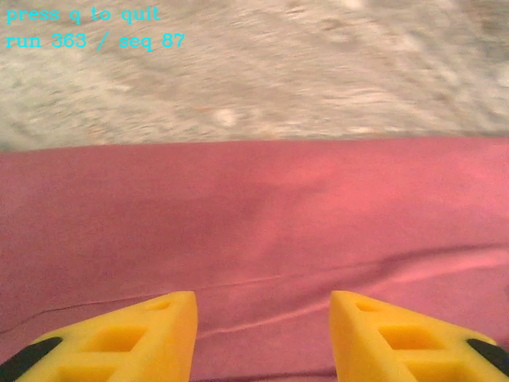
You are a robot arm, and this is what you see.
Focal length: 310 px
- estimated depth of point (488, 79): 22 cm
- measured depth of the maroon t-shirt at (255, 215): 16 cm
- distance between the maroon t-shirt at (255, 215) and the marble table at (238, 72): 8 cm
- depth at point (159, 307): 8 cm
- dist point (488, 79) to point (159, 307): 26 cm
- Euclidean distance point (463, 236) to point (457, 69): 12 cm
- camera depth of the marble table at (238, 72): 17 cm
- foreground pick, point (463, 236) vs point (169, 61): point (169, 61)
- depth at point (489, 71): 22 cm
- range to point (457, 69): 22 cm
